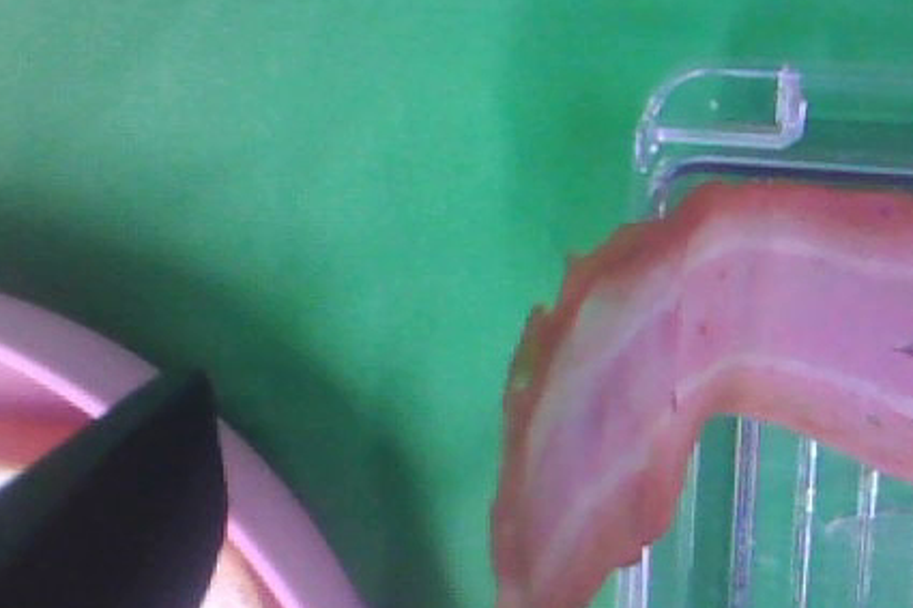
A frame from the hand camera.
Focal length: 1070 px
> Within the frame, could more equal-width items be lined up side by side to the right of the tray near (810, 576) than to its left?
no
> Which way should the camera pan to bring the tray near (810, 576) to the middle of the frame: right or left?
right
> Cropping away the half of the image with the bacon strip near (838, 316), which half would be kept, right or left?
left
